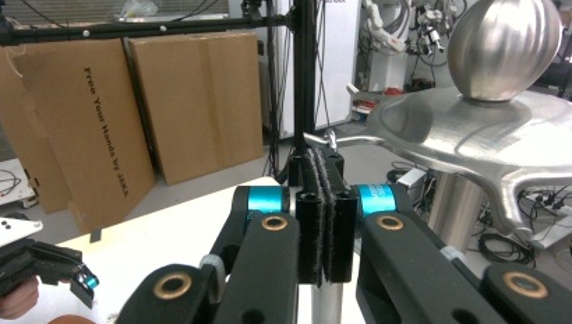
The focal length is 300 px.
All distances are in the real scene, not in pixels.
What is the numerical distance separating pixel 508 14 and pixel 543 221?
201.4 cm

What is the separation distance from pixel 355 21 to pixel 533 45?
8.276ft

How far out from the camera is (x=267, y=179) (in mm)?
862

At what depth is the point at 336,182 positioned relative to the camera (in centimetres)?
8.9

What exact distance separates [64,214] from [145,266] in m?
1.534

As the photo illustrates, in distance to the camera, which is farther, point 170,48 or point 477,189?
point 170,48

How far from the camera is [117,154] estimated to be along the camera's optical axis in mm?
1602

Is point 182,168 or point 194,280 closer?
point 194,280

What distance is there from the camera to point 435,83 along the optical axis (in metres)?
3.198

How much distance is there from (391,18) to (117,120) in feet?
7.806

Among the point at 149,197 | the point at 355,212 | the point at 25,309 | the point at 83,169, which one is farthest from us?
the point at 149,197

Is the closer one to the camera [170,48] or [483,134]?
[483,134]

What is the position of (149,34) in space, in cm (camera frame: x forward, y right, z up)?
(109.4, -49.7, 46.6)

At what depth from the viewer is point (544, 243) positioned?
140.8cm

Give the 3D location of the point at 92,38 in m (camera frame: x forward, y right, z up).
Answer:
(1.009, -0.654, 0.418)

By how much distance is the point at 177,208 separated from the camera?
72.0 centimetres

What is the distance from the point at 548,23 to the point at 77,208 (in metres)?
1.647

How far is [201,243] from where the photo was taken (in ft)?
1.995

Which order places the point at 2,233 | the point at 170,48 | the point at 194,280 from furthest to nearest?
the point at 170,48 → the point at 2,233 → the point at 194,280

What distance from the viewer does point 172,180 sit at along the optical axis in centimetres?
195.8

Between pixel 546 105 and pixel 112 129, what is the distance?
174.7 centimetres

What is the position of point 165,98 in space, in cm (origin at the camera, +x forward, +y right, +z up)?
(174.3, -70.0, 36.8)

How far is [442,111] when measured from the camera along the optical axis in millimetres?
120
